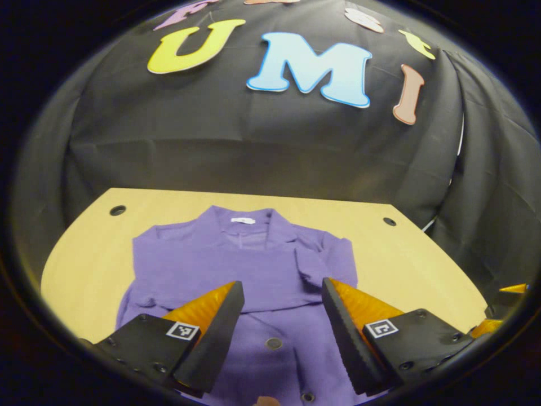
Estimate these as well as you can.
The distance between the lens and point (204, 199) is 54 cm.
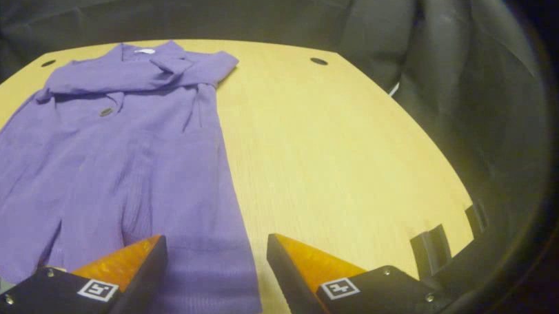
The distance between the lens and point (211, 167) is 20 cm.
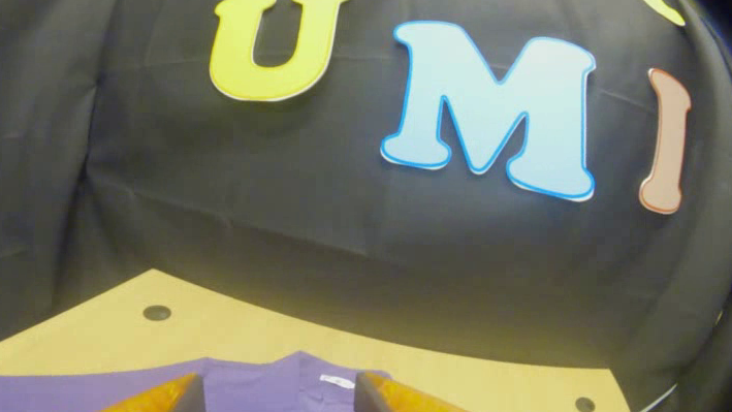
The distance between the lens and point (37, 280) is 61 cm.
